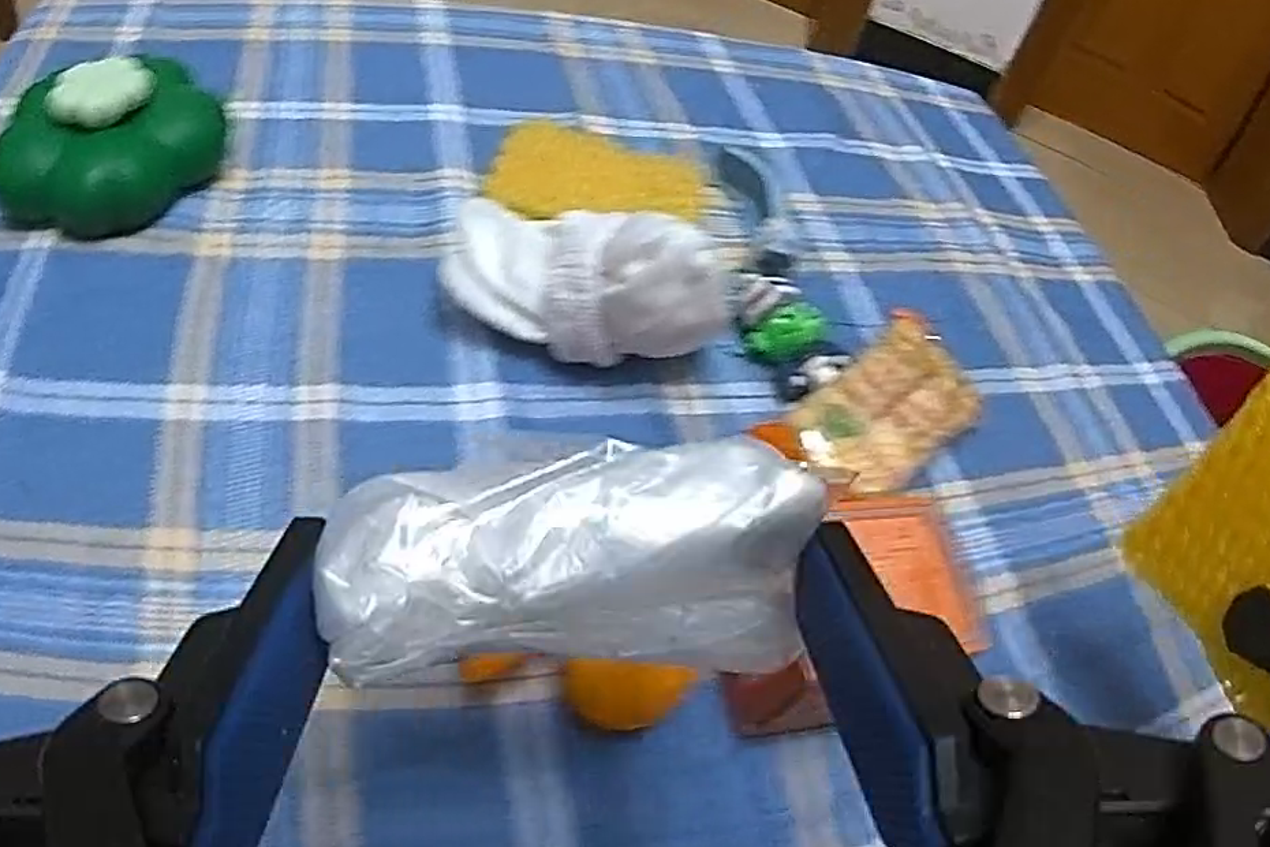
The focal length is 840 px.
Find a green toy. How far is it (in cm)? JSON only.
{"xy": [107, 142], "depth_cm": 25.5}
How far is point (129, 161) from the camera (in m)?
0.255
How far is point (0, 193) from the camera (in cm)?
24.4
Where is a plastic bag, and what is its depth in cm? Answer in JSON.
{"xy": [607, 549], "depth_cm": 10.8}
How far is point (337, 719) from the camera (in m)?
0.174
